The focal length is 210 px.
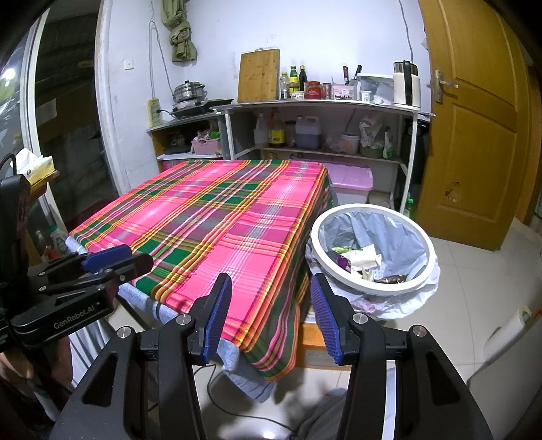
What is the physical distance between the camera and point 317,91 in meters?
1.10

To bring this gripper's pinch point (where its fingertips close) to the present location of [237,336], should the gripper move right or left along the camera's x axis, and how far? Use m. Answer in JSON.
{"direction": "left", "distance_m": 0.034}

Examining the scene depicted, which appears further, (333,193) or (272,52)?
(272,52)

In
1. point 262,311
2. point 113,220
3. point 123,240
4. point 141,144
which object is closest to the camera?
point 262,311

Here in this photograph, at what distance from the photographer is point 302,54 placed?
1054 mm

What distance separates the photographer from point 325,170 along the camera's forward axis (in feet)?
1.96

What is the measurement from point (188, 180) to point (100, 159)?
2.63 metres

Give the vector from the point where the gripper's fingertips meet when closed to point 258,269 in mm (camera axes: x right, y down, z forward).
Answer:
(-16, 19, 138)

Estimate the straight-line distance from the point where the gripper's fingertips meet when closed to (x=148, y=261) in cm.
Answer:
11.3

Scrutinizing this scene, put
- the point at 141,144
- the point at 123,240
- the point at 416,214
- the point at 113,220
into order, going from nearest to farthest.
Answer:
the point at 123,240
the point at 113,220
the point at 416,214
the point at 141,144

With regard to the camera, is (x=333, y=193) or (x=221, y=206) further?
(x=333, y=193)

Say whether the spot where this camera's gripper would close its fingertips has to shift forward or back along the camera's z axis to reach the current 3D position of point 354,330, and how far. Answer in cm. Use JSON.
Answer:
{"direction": "back", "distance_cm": 5.8}

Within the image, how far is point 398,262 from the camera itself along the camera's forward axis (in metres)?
0.39

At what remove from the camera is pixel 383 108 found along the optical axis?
2.447 feet

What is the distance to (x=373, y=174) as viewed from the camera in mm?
1332

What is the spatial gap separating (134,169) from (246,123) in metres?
0.91

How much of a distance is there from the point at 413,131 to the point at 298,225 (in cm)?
83.4

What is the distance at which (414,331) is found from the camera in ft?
0.20

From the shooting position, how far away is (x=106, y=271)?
0.389 feet

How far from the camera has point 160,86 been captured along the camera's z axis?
1233 millimetres

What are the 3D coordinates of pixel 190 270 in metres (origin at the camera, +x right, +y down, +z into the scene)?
(-0.109, 0.060, 0.267)

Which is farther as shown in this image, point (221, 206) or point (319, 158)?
point (319, 158)

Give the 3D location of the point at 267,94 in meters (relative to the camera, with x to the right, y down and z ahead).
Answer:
(-0.014, -0.929, 1.238)

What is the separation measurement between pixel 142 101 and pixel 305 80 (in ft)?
3.95

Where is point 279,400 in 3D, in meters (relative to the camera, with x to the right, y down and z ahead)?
(0.029, 0.529, 0.472)

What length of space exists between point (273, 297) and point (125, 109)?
162.7 cm

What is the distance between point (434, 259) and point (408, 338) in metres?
0.32
